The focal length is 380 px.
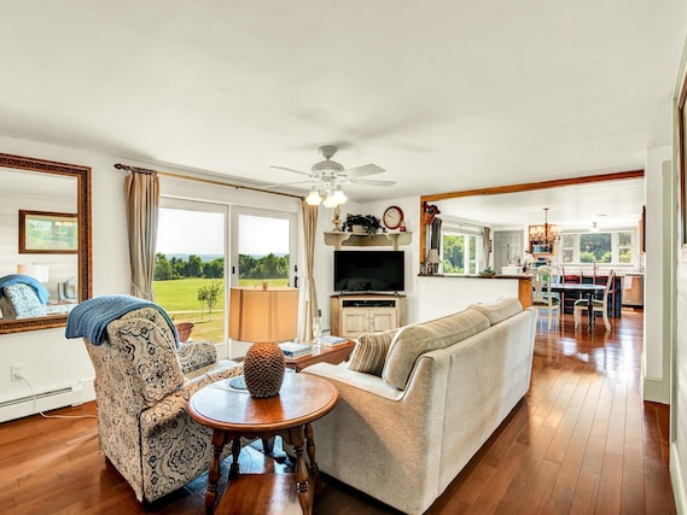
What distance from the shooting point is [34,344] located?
318cm

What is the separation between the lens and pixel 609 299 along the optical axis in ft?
26.0

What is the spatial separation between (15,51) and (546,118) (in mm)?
3124

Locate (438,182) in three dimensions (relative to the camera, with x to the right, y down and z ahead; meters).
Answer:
(1.23, -0.96, 4.91)

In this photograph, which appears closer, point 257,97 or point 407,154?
point 257,97

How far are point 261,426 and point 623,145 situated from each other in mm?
3672

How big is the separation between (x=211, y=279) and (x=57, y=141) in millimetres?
2041

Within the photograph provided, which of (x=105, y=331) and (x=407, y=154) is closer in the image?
(x=105, y=331)

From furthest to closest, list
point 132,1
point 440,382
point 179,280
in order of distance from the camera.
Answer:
point 179,280
point 440,382
point 132,1

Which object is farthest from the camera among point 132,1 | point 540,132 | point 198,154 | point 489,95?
point 198,154

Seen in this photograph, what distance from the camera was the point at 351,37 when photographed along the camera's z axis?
170 cm

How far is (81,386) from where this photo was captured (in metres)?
3.38

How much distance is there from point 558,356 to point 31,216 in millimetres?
5804

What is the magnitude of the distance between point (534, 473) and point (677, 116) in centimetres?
210

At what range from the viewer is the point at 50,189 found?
10.7ft

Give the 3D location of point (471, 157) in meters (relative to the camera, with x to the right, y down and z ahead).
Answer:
(1.24, -0.97, 3.70)

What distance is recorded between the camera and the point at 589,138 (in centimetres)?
312

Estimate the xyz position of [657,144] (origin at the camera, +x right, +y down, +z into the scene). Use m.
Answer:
(2.69, -0.97, 3.29)

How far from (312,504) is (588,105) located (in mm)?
2845

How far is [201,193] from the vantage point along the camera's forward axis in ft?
14.2

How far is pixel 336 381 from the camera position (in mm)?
2064

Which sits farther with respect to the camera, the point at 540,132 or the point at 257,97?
the point at 540,132

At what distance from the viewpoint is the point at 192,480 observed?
2.10 meters
